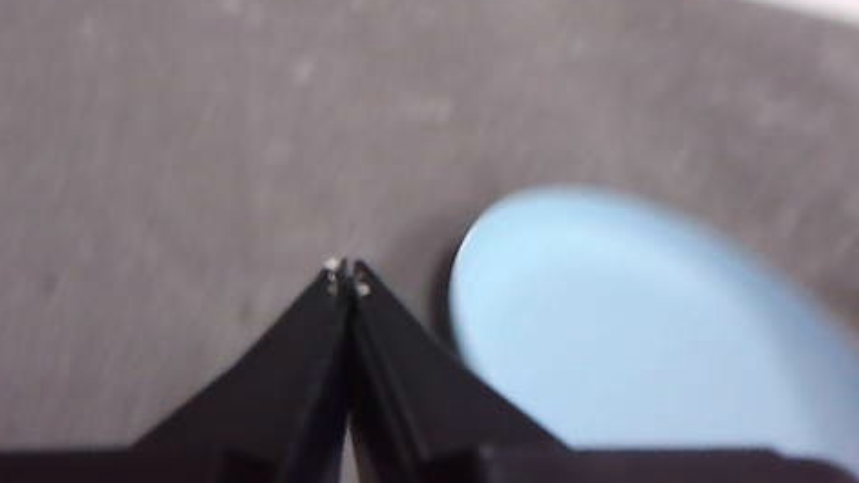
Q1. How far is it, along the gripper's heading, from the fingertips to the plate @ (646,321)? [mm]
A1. 211

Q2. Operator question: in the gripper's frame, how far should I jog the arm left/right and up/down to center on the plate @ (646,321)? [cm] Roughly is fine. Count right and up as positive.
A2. [14, -15]

